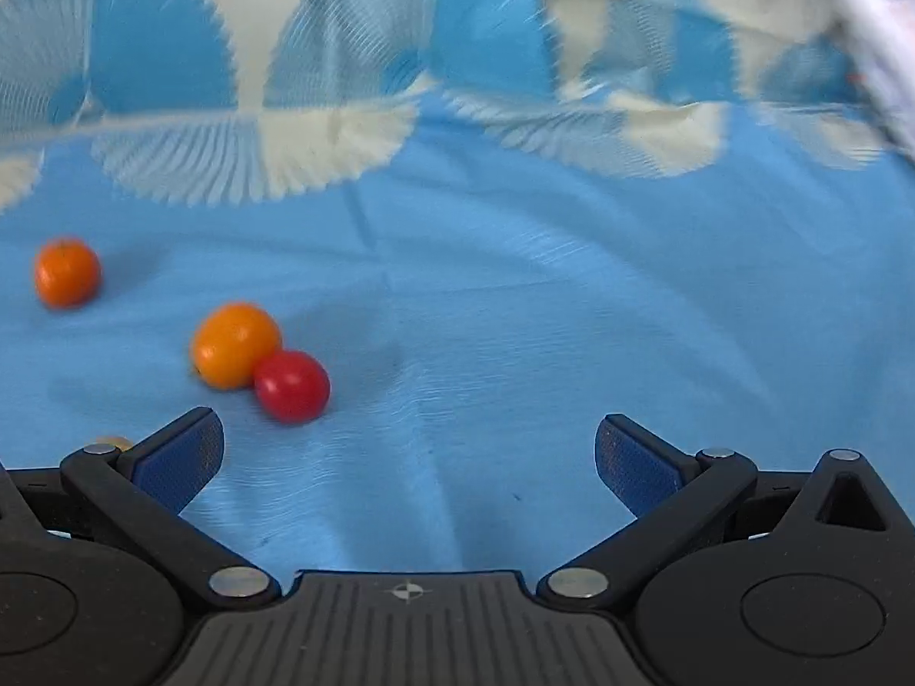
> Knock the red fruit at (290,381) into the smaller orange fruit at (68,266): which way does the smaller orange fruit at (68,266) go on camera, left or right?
left
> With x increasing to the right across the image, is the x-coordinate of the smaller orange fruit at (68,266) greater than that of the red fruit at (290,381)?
no
